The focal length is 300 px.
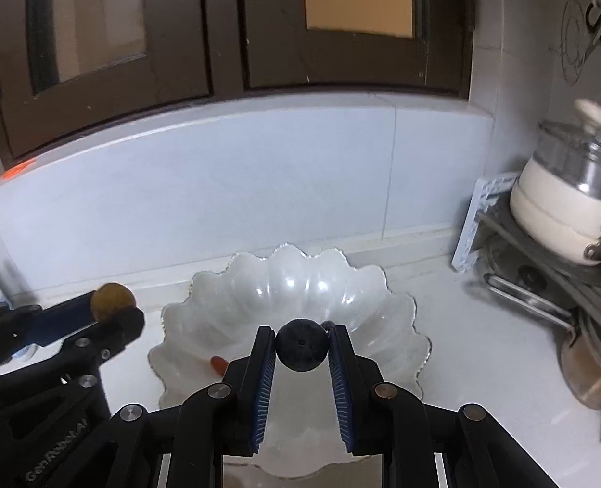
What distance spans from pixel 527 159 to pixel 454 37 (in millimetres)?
258

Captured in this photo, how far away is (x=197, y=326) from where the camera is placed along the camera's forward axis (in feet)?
1.086

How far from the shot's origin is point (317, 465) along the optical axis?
0.185 metres

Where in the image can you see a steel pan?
(596, 372)

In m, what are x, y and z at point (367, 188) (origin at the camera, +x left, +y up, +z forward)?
(-0.090, 0.075, 0.388)

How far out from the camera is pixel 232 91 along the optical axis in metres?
0.337

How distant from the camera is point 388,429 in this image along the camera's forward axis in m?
0.064

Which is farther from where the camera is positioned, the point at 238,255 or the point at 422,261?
the point at 422,261

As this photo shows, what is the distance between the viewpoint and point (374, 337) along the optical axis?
32.3 centimetres

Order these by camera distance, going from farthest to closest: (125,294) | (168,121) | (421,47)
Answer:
(421,47), (168,121), (125,294)

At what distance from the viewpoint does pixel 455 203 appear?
1.440ft

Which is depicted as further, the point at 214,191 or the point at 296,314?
the point at 296,314

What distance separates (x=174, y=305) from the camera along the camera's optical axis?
0.317 meters

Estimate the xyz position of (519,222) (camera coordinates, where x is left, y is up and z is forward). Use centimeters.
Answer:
(-28.6, 3.1, 31.1)

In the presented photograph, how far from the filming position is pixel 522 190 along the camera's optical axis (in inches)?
11.95

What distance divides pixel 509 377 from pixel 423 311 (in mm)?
158

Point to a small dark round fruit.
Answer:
[301, 344]

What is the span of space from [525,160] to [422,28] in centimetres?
29.9

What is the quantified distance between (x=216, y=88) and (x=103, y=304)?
11.88 inches
